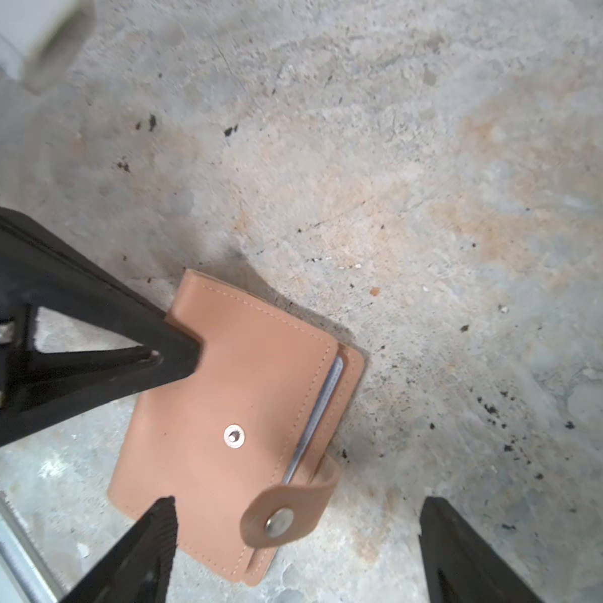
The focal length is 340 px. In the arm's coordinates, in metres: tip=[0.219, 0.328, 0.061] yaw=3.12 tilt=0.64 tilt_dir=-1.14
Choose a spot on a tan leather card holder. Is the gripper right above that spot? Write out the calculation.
Tan leather card holder: pixel (215, 428)
Where the gripper would land: (328, 474)
Error right in the picture ≈ -0.047 m
Error up in the picture ≈ 0.013 m
Picture right, in the arm's axes = (cos(yaw), sin(yaw)) = (cos(3.12), sin(3.12)) = (-1.000, 0.022)
Picture up, in the arm's axes = (-sin(yaw), cos(yaw)) = (-0.022, -1.000)
Move = error right * picture right + error up * picture up = -0.047 * (-1.000, 0.022) + 0.013 * (-0.022, -1.000) = (0.047, -0.014) m
Target = tip + move = (0.219, 0.328) + (0.047, -0.014) = (0.266, 0.314) m
Distance to move = sqrt(0.047^2 + (-0.014)^2) = 0.049 m
Lined up (within 0.02 m)? 0.049 >= 0.02, so no
